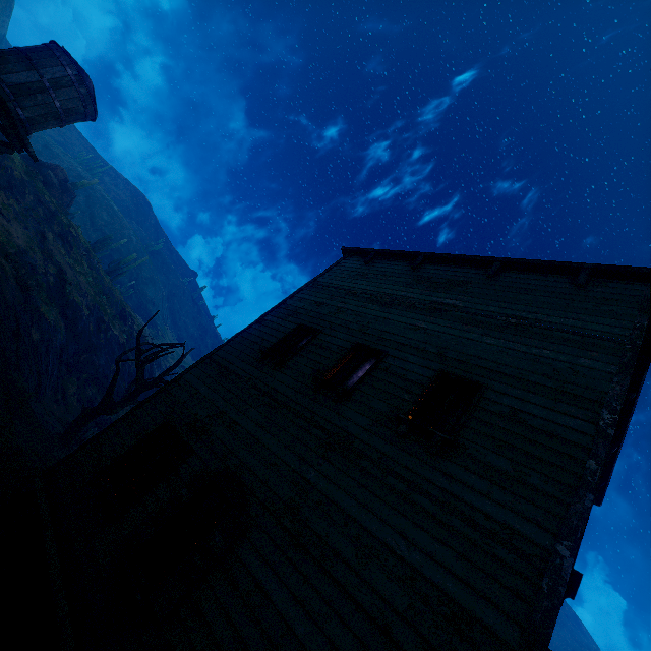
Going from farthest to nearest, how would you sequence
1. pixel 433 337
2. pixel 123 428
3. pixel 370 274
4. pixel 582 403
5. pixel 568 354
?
pixel 370 274
pixel 123 428
pixel 433 337
pixel 568 354
pixel 582 403

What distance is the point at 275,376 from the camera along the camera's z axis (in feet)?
23.6

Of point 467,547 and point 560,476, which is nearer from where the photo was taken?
point 467,547

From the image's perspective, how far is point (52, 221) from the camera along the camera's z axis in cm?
2470

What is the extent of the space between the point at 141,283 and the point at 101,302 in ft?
111

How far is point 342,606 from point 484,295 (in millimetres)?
6448

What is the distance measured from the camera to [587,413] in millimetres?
4578

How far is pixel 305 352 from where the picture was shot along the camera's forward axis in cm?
764

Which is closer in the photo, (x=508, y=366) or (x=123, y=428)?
(x=508, y=366)

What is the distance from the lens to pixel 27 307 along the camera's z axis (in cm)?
1576

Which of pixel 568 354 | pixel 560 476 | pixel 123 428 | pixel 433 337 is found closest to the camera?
pixel 560 476

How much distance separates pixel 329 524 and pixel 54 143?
8208 cm

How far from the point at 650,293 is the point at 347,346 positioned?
19.1 feet

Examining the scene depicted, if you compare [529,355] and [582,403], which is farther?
[529,355]

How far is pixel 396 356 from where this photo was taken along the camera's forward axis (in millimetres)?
6633

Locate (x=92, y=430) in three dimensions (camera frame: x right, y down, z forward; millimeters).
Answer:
(-11621, 5241, 16203)

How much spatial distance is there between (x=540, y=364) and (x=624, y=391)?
42.7 inches

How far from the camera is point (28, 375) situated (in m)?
13.7

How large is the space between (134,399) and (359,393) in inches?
499

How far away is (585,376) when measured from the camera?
5039mm

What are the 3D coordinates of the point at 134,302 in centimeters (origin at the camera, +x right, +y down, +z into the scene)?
(-3131, -376, 5344)

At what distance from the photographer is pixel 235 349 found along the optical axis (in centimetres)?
866

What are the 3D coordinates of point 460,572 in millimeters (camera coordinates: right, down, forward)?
(1468, 2686, 3545)
